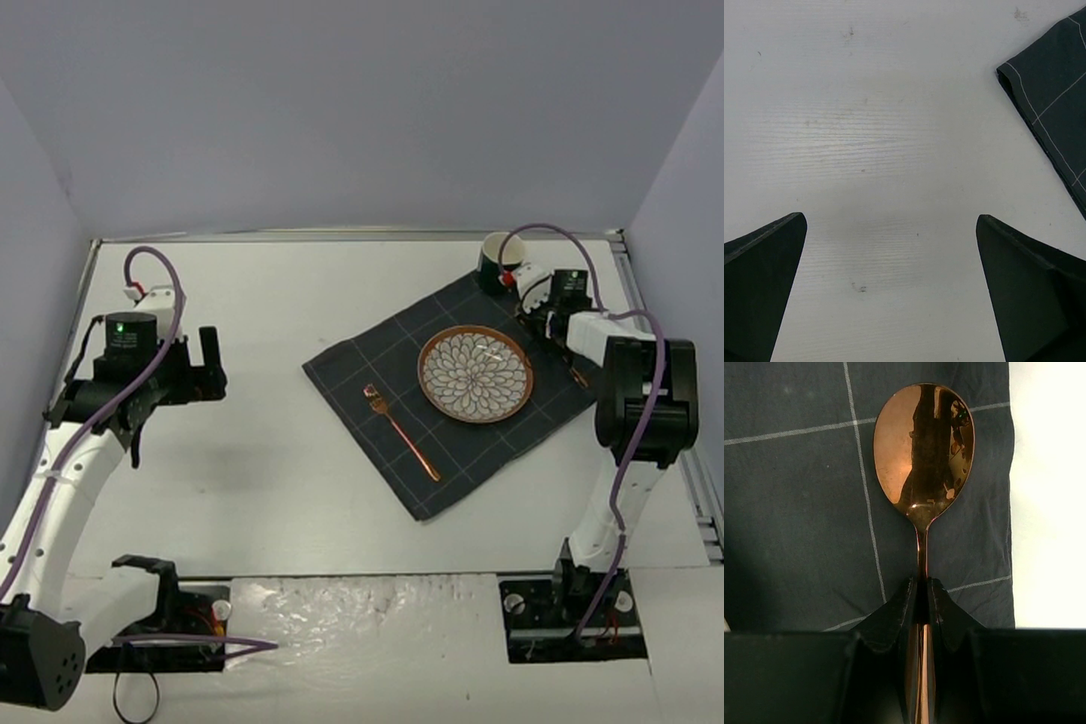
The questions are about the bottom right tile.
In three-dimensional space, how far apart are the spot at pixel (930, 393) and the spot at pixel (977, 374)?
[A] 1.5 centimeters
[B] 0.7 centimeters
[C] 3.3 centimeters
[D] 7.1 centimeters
C
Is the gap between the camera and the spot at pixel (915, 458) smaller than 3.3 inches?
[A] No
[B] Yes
A
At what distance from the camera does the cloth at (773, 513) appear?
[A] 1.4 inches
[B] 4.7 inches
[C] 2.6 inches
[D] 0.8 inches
B
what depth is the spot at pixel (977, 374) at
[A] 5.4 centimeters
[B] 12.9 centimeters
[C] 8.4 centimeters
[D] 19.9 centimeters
B
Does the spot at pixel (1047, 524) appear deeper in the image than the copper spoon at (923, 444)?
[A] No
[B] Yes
B
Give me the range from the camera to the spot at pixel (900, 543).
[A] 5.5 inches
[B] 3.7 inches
A
